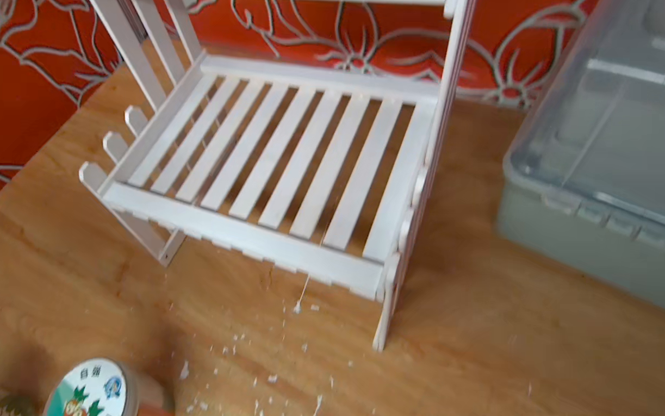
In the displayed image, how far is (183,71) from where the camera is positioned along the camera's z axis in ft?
1.41

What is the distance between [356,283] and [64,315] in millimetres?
403

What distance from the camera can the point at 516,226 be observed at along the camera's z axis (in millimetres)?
401

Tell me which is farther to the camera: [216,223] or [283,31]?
[283,31]

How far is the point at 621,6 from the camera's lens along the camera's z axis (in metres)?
0.29

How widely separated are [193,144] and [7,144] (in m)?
0.52

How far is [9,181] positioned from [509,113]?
2.814 feet

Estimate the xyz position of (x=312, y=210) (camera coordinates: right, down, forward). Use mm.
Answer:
(-19, 3, 318)

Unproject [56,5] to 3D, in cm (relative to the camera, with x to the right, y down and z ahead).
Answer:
(-50.8, -34.5, 64.5)

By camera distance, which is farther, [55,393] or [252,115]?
[252,115]

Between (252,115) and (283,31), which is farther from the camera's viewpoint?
(283,31)

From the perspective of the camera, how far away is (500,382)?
0.35 metres

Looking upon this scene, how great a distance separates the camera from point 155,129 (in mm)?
384

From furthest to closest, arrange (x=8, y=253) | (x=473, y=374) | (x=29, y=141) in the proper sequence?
(x=29, y=141), (x=8, y=253), (x=473, y=374)

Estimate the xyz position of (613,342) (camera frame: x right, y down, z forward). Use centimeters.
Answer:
(25.9, 12.0, 36.7)

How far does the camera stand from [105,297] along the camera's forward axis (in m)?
0.43

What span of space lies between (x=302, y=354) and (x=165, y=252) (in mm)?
217

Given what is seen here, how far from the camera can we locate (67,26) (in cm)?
67.2

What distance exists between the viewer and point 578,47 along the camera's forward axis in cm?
28.9

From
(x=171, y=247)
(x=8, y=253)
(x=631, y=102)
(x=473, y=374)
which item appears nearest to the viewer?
(x=631, y=102)

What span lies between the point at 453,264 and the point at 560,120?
0.17 meters

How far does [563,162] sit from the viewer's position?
1.070ft

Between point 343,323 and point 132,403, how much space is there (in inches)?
8.58
